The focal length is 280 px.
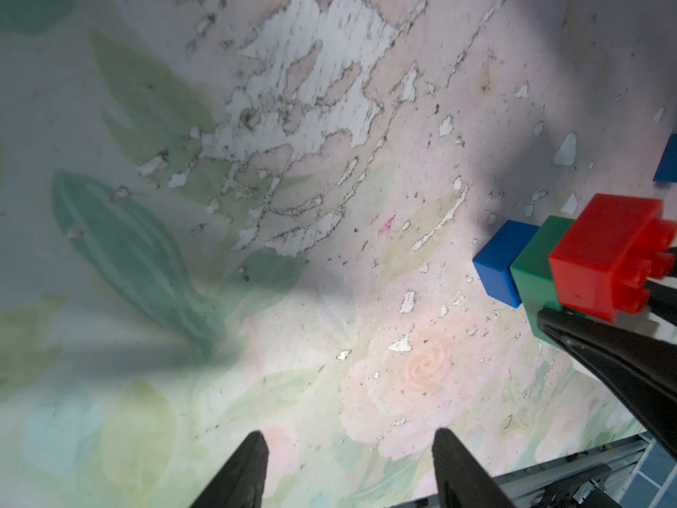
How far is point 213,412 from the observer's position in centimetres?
11.6

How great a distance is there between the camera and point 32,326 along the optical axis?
0.085 metres

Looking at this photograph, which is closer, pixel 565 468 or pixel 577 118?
pixel 577 118

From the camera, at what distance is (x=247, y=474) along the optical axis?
73 millimetres

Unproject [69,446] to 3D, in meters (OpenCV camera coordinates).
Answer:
(-0.092, 0.062, 0.097)

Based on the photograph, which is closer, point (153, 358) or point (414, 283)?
point (153, 358)

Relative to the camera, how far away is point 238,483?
6.8 cm

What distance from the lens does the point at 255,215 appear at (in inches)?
4.02

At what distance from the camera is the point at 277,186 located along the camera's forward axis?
0.103 m

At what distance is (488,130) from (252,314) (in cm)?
13.1

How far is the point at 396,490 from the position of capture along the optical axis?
0.189m

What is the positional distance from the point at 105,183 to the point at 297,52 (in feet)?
0.220

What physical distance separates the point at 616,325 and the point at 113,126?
0.591 feet

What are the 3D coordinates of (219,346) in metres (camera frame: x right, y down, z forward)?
(-0.045, 0.033, 0.109)

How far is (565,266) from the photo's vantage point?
0.102 m

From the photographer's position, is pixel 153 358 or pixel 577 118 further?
pixel 577 118

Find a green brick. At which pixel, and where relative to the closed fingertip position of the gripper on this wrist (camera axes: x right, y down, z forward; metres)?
(536, 268), offset (0.083, -0.050, 0.028)

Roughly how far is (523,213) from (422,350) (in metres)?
0.094
